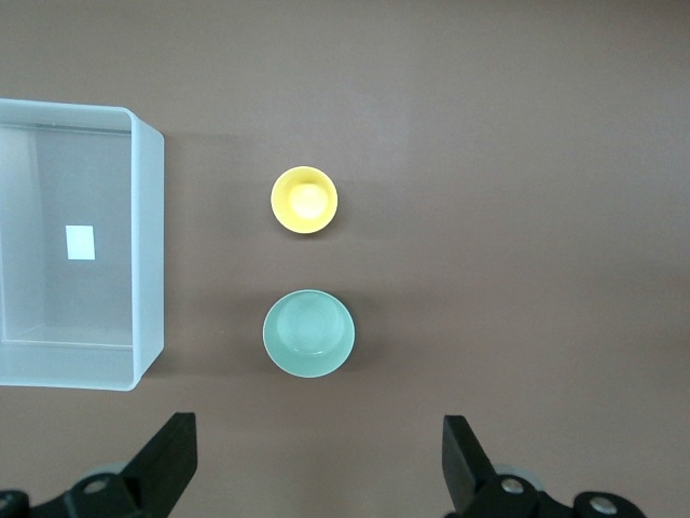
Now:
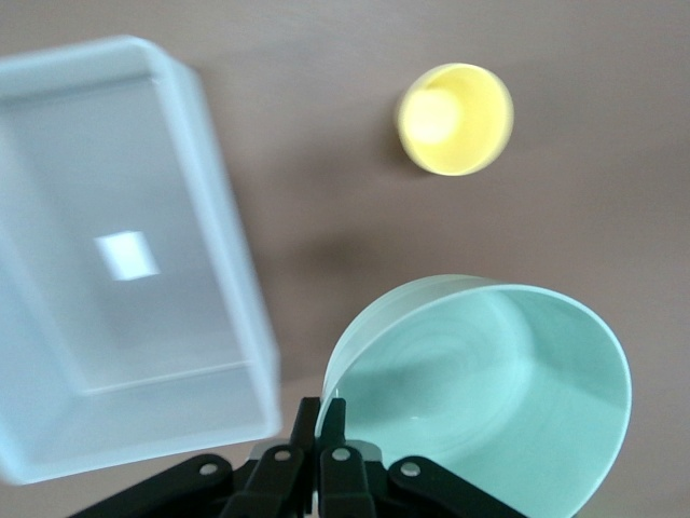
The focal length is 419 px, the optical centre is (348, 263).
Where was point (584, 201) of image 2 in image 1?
[408, 285]
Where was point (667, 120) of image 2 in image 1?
[466, 243]
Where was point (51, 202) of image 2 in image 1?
[41, 192]
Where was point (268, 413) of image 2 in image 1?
[133, 372]
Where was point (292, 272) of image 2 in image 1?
[191, 284]
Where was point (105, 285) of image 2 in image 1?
[54, 259]
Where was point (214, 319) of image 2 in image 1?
[124, 306]
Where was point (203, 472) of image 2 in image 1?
on the gripper
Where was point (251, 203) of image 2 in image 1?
[176, 228]
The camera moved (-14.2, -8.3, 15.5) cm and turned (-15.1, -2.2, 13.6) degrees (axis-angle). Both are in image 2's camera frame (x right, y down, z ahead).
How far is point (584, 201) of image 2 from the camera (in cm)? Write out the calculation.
In image 1: (408, 285)
Lens distortion: small
Without the rotation = (408, 285) rotated by (15.1, 2.2, -13.6) degrees = (416, 157)
Shift in x = 416 - 584 = -168 px
Pixels from centre = 416 - 348 = 68 px
Depth = (focal length × move right - pixels from centre × move ahead) / shift = (419 × (-14.2) - 68 × 15.5) / (-168) = (-5949.8 - 1054) / (-168) = -7003.8 / (-168) = 41.7 cm
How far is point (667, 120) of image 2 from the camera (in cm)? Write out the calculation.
In image 1: (466, 243)
Lens distortion: small
Without the rotation = (466, 243) rotated by (15.1, 2.2, -13.6) degrees = (469, 96)
Shift in x = 469 - 667 = -198 px
Pixels from centre = 469 - 348 = 121 px
Depth = (focal length × move right - pixels from centre × move ahead) / shift = (419 × (-14.2) - 121 × 15.5) / (-198) = (-5949.8 - 1875.5) / (-198) = -7825.3 / (-198) = 39.5 cm
